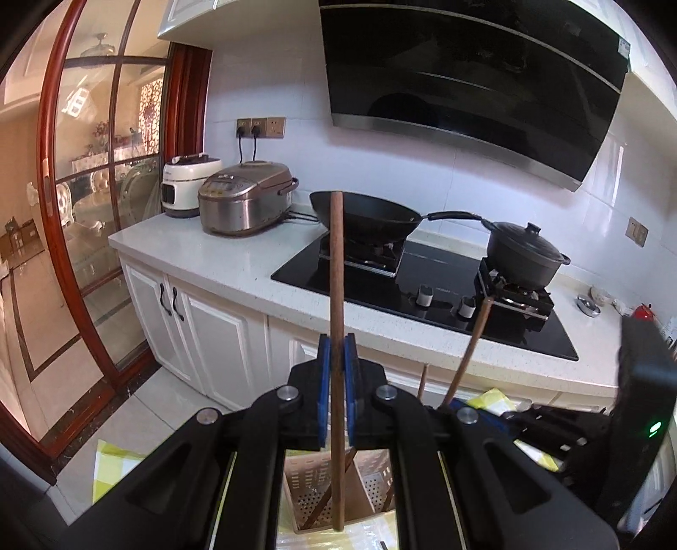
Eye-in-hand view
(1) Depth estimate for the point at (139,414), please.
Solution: I'd estimate 86.7 cm.
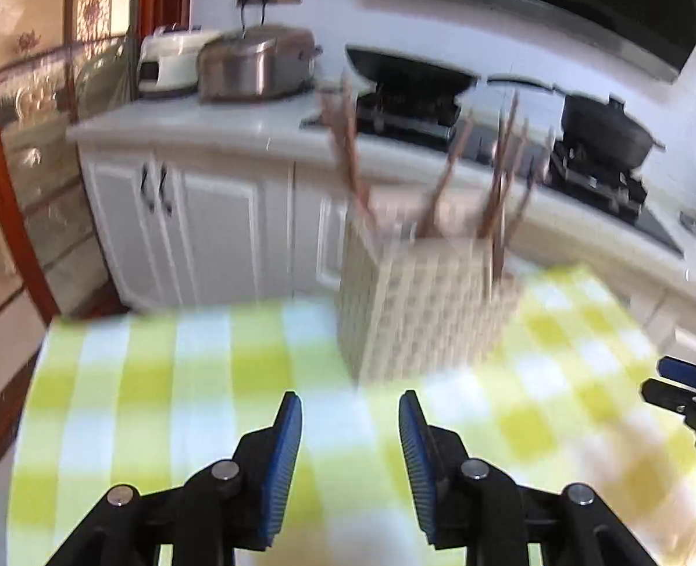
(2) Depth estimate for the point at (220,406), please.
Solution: I'd estimate 27.6 cm.
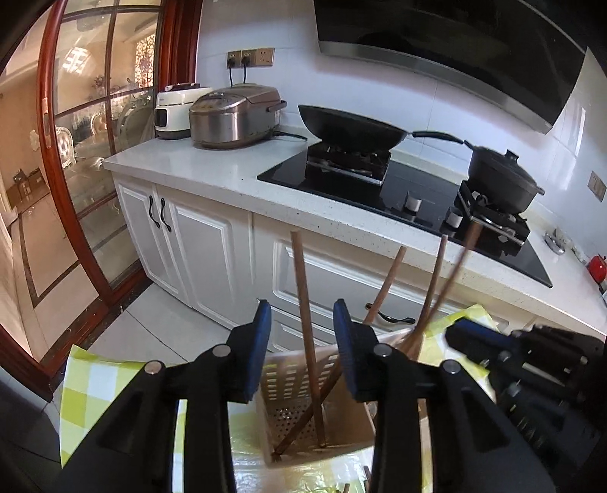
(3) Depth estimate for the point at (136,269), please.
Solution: I'd estimate 114.3 cm.
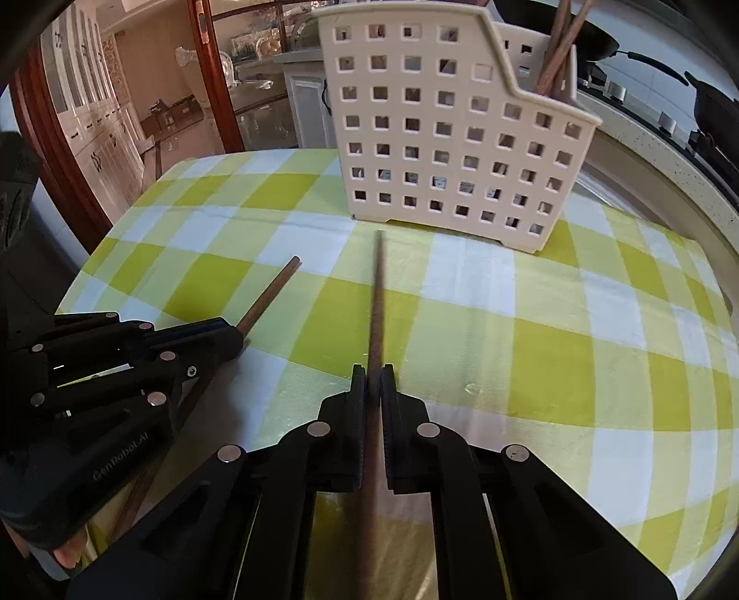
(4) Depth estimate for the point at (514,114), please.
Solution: I'd estimate 10.3 cm.
